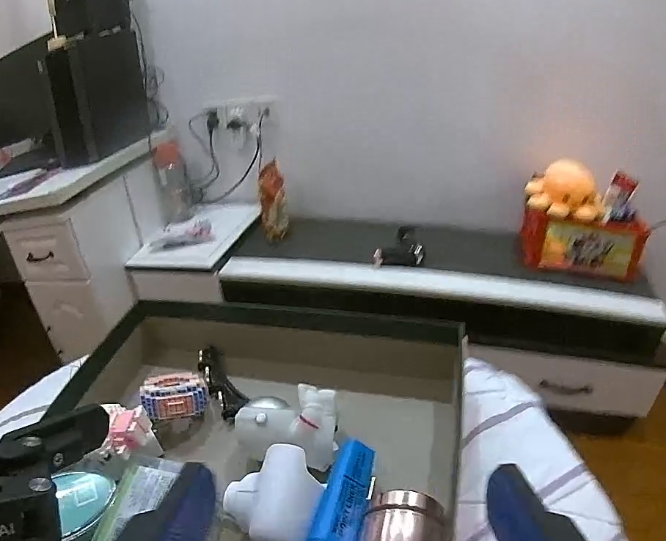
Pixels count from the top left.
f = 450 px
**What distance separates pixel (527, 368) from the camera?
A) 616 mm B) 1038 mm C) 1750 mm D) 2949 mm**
B) 1038 mm

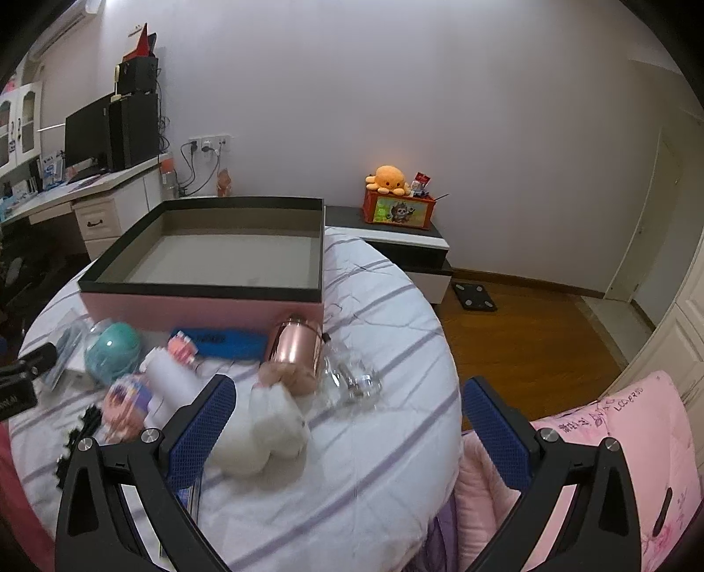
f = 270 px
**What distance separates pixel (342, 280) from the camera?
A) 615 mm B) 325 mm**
B) 325 mm

